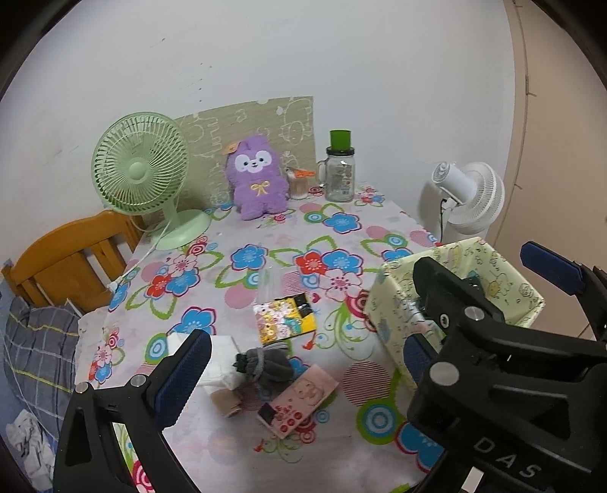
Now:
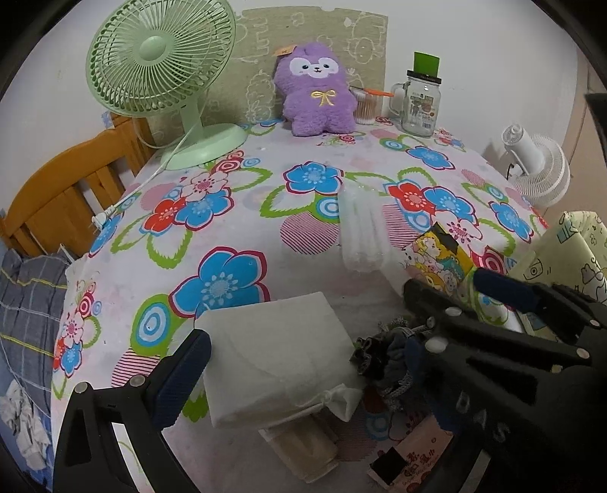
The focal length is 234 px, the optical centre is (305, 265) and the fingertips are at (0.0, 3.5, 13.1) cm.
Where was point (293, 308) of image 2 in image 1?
[217, 340]
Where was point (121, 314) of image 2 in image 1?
[137, 345]
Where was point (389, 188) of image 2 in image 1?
[296, 259]
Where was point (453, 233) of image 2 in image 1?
[334, 285]
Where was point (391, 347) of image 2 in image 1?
[248, 357]
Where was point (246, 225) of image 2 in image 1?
[207, 293]
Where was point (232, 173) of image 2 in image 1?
[199, 256]
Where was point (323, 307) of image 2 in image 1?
[228, 340]
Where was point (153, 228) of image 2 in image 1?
[152, 295]
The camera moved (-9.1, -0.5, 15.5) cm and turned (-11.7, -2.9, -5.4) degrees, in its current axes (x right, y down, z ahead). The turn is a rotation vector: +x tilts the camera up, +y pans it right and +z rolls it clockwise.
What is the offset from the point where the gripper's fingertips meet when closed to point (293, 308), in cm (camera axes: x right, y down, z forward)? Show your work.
In image 1: (217, 340)
Lens distortion: too large to triangulate
Depth by eye ≈ 13.8 cm
Right of the camera = (x − centre x) × depth / focal length = (293 − 305) × 13.8 / 234 = -0.7 cm
Down from the camera = (y − centre y) × depth / focal length = (308 − 265) × 13.8 / 234 = 2.5 cm
From the fingertips = (right, down, depth) − fingertips = (-0.7, 2.5, 13.8) − (0.0, 3.5, 13.1) = (-0.7, -1.0, 0.7) cm
Between the fingers? maybe
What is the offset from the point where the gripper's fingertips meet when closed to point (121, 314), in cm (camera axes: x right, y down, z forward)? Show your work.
In image 1: (137, 345)
Lens distortion: too large to triangulate
Depth by eye ≈ 16.1 cm
Right of the camera ≈ -16.9 cm
Down from the camera ≈ 4.5 cm
From the fingertips = (right, down, depth) − fingertips = (-16.9, 4.5, 16.1) − (0.0, 3.5, 13.1) = (-16.9, 1.0, 3.0) cm
Between the fingers? no
